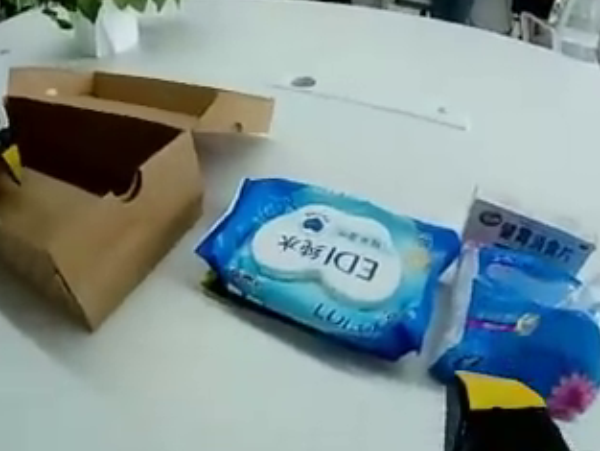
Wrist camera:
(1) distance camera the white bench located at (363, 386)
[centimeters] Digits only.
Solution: 25
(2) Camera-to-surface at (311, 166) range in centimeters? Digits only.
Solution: 43
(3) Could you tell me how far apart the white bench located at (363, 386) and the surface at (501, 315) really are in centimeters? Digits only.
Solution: 10
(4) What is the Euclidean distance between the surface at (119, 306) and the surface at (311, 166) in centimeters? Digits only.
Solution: 24
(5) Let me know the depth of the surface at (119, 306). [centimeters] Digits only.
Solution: 29
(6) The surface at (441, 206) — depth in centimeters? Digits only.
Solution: 38
